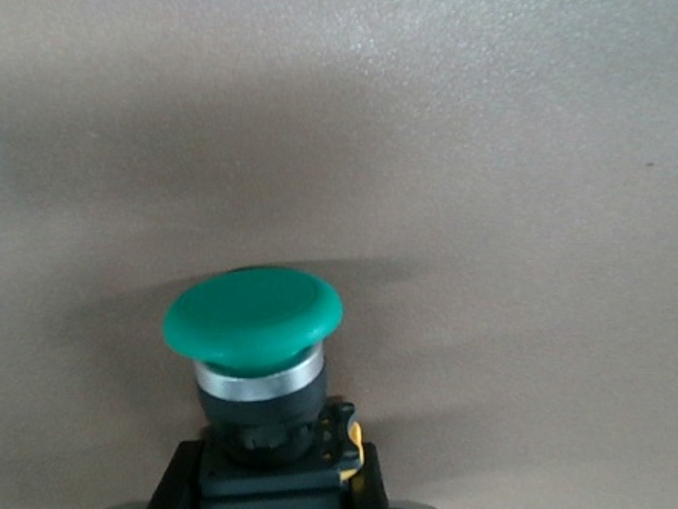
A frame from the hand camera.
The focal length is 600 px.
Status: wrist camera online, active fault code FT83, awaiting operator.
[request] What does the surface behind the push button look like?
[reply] A plain greyish-beige surface
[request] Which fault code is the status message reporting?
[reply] FT83
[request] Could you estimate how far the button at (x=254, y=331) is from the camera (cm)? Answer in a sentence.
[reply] I'd say 12.1 cm.
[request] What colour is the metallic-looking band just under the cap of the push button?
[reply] The band is silver.
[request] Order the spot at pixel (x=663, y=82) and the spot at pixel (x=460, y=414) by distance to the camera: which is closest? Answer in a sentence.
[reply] The nearer one is the spot at pixel (x=663, y=82).
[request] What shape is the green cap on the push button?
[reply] The green cap is round and wide, like a mushroom top.
